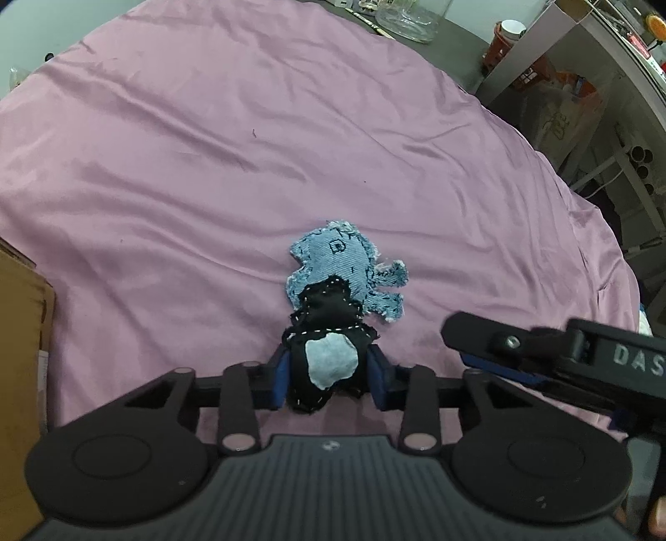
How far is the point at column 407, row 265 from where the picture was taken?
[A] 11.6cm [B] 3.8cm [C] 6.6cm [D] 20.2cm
D

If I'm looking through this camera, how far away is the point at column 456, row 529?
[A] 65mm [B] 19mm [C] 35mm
C

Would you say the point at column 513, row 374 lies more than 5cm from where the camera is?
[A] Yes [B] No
A

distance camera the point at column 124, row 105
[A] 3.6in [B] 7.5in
B

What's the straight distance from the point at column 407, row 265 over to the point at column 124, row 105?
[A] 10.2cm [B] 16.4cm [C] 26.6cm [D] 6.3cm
C

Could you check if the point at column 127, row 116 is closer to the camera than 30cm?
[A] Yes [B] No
A

